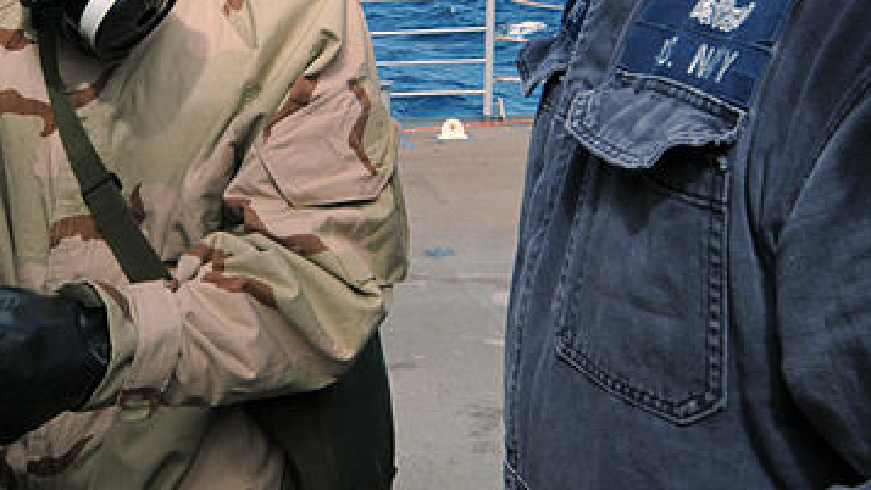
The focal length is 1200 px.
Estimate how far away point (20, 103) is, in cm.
92.1
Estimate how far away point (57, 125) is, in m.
0.908
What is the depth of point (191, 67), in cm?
90.8
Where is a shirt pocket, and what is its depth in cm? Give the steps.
Position in the image: (650, 247)
Opposite edges: (647, 81), (652, 413)
Size in pixels = sqrt((652 - 647)^2 + (413 - 81)^2) = 332 px
Physical size: about 15.2 cm
Distance = focal length * physical size / size in pixels = 1200 * 15.2 / 332 = 54.9 cm
